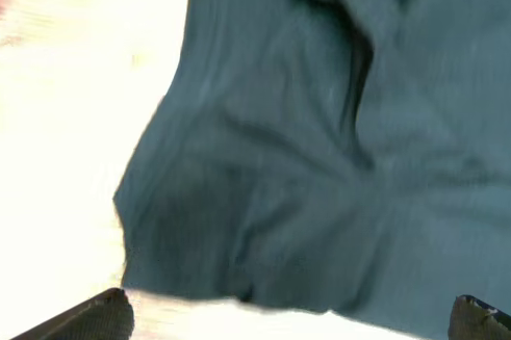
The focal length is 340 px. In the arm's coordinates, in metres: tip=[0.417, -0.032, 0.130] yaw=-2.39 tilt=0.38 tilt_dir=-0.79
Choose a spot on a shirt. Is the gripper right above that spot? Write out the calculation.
Shirt: at (375, 156)
Going straight down, the gripper lands at: (291, 221)
Error right in the picture: about 0.056 m
Error up in the picture: about 0.045 m
Picture right, in the arm's axes = (cos(yaw), sin(yaw)) = (cos(-2.39), sin(-2.39)) = (-0.731, -0.683)
Picture up, in the arm's axes = (-sin(yaw), cos(yaw)) = (0.683, -0.731)
Move = error right * picture right + error up * picture up = 0.056 * (-0.731, -0.683) + 0.045 * (0.683, -0.731) = (-0.010, -0.071) m
Target = tip + move = (0.417, -0.032) + (-0.010, -0.071) = (0.407, -0.103) m
Length of the move = sqrt((-0.010)^2 + (-0.071)^2) = 0.072 m
Lined up (within 0.02 m)? 0.072 >= 0.02, so no
